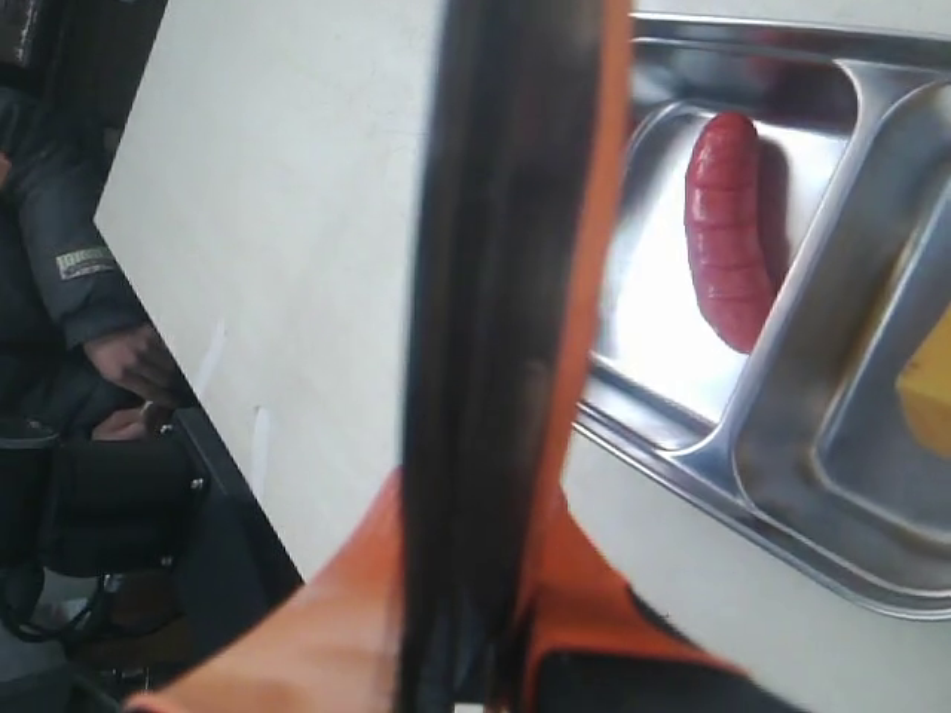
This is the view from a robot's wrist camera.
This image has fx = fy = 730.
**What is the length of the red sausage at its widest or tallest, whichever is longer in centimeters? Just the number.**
9.2

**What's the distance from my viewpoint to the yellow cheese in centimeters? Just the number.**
21.1

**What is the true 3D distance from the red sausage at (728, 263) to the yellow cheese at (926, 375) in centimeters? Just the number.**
8.2

